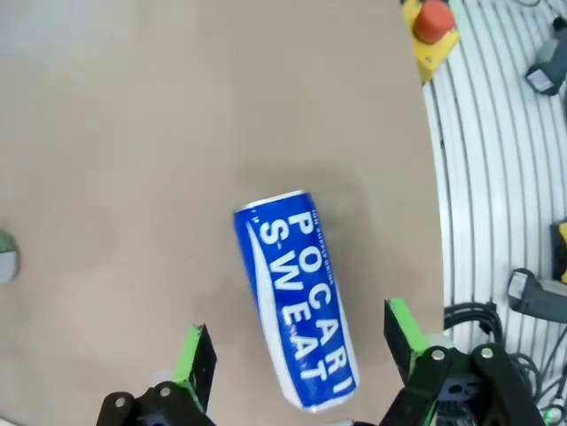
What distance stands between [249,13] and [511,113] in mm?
371

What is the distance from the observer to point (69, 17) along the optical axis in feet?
0.76

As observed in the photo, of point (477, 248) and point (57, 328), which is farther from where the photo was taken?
point (477, 248)

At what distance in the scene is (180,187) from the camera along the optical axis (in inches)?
9.63

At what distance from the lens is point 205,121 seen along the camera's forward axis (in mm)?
243

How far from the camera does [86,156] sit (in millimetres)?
243

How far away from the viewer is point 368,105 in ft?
0.78

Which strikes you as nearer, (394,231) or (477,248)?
(394,231)

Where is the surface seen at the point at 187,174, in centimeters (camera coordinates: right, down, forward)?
(-8.2, -4.4, 24.4)

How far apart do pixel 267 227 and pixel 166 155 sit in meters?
0.13

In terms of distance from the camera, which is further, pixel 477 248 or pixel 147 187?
pixel 477 248

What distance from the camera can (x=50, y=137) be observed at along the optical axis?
24.2 centimetres

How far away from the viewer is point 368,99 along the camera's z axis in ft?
0.78

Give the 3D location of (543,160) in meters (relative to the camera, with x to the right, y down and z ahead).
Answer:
(0.370, -0.101, 0.354)

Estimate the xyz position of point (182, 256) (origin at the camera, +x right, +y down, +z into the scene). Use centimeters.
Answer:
(-8.6, 2.2, 24.6)

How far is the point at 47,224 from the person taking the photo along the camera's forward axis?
0.25 meters

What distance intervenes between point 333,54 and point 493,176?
277 millimetres

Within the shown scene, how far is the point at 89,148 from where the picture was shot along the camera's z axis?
243 mm

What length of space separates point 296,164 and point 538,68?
0.44 meters

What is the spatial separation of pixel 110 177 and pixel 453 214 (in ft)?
1.26

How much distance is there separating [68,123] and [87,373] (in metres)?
0.24
